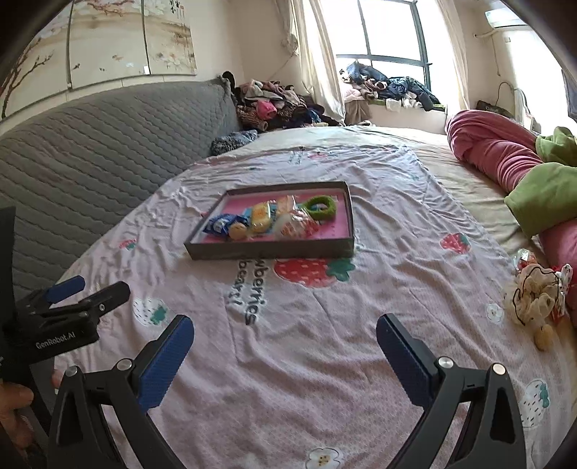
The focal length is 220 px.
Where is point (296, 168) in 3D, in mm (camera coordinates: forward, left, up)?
(649, -31, 257)

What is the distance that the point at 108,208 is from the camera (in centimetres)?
60.7

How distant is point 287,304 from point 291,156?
2.216ft

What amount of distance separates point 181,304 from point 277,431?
0.759ft

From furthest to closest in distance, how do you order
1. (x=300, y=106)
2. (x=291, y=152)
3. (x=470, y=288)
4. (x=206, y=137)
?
(x=300, y=106) > (x=206, y=137) > (x=291, y=152) > (x=470, y=288)

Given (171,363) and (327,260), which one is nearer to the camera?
(171,363)

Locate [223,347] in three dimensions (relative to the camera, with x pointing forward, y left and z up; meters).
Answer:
(0.231, 0.074, -0.110)

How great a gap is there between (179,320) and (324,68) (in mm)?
2763

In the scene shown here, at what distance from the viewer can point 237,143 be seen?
1.238 m

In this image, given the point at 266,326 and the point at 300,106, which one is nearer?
the point at 266,326

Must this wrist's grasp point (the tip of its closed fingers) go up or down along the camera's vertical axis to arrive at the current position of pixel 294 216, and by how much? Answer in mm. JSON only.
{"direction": "up", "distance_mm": 94}

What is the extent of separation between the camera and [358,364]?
0.630ft

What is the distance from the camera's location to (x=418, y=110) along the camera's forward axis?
1982 millimetres

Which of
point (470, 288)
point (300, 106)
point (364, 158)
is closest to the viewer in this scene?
point (470, 288)

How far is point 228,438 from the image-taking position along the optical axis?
142 millimetres

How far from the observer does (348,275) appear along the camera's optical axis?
0.993 ft

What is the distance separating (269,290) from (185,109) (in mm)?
1269

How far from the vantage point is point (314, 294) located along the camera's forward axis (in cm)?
28.4

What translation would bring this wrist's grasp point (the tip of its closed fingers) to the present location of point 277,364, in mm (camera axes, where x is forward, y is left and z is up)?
(77, 11, -78)

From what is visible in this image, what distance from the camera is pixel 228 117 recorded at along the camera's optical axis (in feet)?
4.677

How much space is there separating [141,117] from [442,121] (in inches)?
124.22

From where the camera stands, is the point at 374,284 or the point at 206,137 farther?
the point at 206,137

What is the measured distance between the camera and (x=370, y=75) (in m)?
2.068

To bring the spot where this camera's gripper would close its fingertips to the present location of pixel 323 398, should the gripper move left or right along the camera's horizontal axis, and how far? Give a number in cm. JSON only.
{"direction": "right", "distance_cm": 3.2}

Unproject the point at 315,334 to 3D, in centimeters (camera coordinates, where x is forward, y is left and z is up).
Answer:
(23.1, -3.1, -9.1)

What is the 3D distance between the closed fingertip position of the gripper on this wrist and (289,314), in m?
0.137

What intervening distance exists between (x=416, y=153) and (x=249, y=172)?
0.688 m
